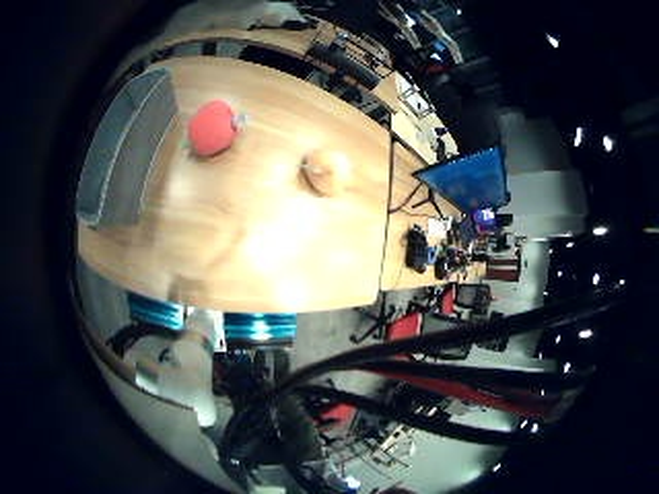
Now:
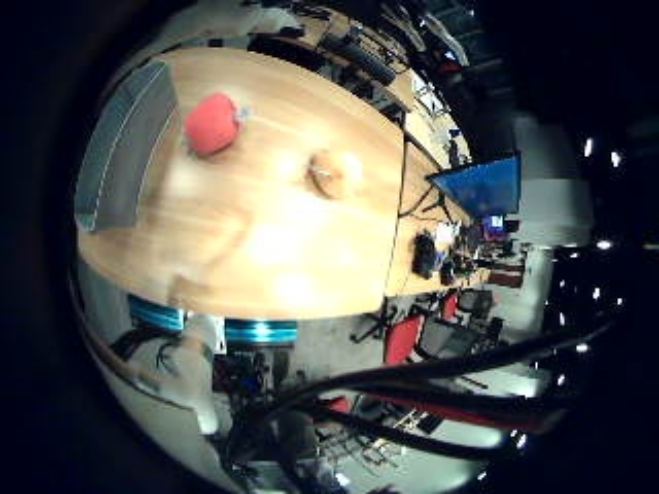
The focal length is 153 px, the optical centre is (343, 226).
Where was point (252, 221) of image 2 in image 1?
[251, 219]
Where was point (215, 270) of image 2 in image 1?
[215, 266]
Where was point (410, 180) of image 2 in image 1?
[398, 177]
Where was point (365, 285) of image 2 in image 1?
[359, 278]
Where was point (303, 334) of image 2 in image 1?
[304, 335]
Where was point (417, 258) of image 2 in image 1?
[409, 252]
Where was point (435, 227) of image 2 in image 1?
[426, 222]
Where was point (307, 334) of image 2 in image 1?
[308, 336]
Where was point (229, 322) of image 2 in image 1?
[229, 317]
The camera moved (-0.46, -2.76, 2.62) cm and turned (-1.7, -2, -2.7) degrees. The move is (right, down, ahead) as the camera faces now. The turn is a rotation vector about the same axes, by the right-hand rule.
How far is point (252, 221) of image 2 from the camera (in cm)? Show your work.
In image 1: (251, 219)
Lens distortion: too large to triangulate
Depth ≈ 31.2 cm
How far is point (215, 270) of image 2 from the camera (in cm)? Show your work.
In image 1: (215, 266)
Lens distortion: too large to triangulate
Depth ≈ 26.7 cm
